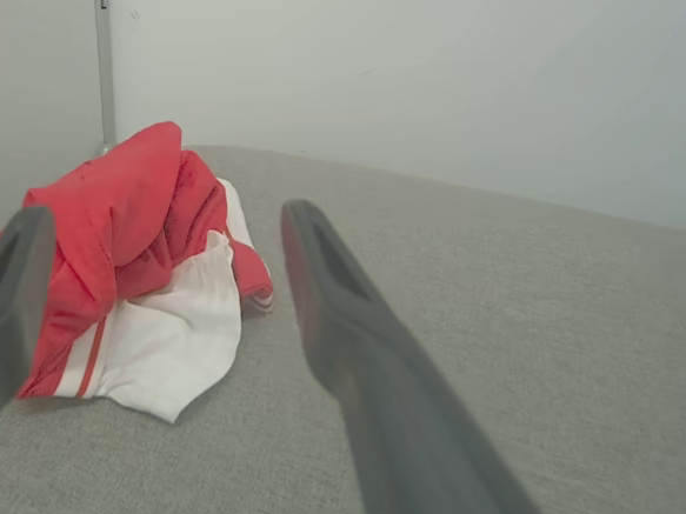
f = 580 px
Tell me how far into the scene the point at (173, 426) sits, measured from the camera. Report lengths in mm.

~268 mm

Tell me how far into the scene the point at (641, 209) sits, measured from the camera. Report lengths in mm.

~686 mm

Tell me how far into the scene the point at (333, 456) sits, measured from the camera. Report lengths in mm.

~269 mm

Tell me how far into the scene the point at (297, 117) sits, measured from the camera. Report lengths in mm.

~713 mm

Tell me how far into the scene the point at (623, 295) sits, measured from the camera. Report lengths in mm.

~400 mm

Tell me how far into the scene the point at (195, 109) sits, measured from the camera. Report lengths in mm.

~737 mm

